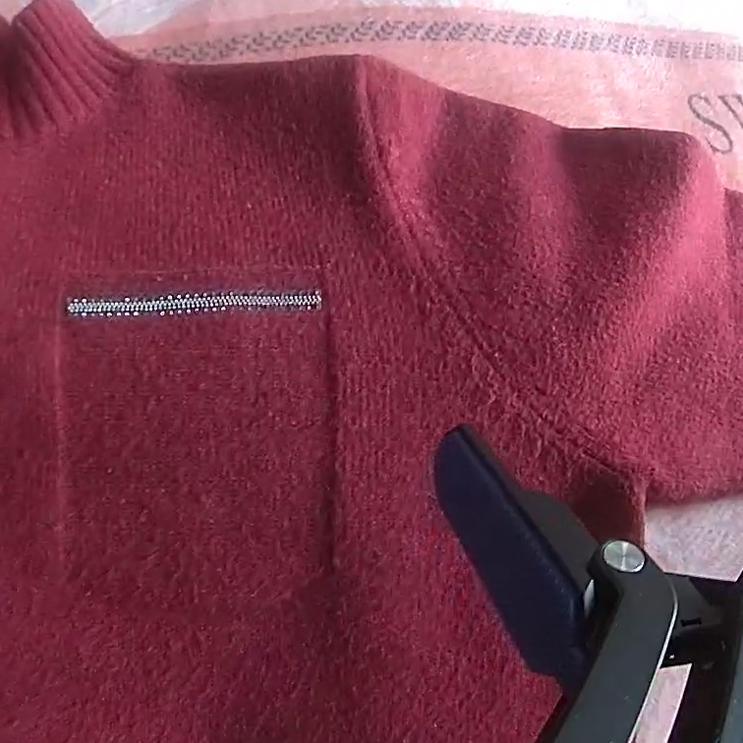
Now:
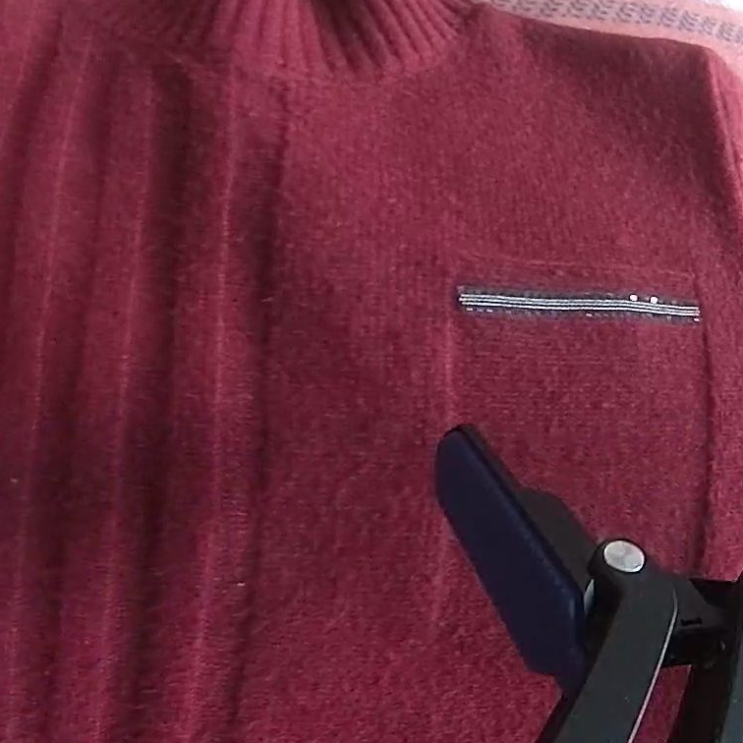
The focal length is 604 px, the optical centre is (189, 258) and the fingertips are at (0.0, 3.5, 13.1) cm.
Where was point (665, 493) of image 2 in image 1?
[278, 463]
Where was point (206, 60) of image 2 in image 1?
out of view
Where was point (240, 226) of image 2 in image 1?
out of view
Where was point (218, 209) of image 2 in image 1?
out of view
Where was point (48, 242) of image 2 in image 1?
out of view
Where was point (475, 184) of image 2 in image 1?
[96, 215]
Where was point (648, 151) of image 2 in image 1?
[281, 163]
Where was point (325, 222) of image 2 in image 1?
out of view
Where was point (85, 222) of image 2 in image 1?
out of view
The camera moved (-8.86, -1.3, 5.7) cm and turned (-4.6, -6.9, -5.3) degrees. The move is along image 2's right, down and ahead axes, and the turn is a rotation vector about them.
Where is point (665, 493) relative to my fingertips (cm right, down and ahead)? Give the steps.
In image 1: (278, 463)
Lens distortion: too large to triangulate
Depth by eye: about 11.9 cm
Right of the camera: about 13.2 cm
Down from the camera: about 6.5 cm
From the fingertips = (right, down, depth) - fingertips = (13.2, 6.5, 11.9) - (0.0, 3.5, 13.1) = (13.2, 3.0, -1.2) cm
Would closing now pinch that exact spot? no
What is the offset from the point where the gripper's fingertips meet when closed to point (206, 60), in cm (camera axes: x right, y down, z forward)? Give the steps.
In image 1: out of view, so can't triangulate
Depth by eye: about 17.9 cm
Right of the camera: about 0.5 cm
Down from the camera: about -6.1 cm
From the fingertips = (right, down, depth) - fingertips = (0.5, -6.1, 17.9) - (0.0, 3.5, 13.1) = (0.5, -9.6, 4.8) cm
Would closing now pinch that exact spot? no
